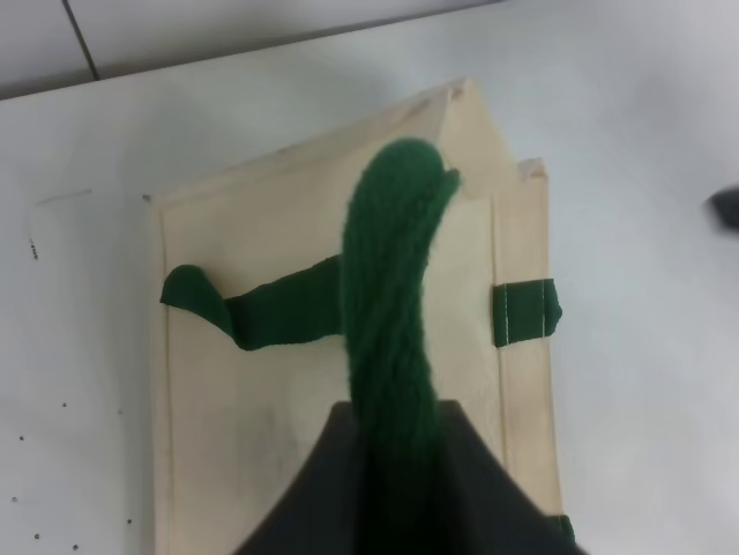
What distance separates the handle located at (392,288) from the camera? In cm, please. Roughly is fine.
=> 10 cm
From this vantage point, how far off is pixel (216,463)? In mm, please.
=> 407 mm
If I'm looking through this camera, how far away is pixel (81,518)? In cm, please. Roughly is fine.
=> 43 cm
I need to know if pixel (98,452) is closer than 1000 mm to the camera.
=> yes
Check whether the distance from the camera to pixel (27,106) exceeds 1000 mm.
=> no
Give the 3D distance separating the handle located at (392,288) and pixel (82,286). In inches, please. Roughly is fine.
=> 16 in
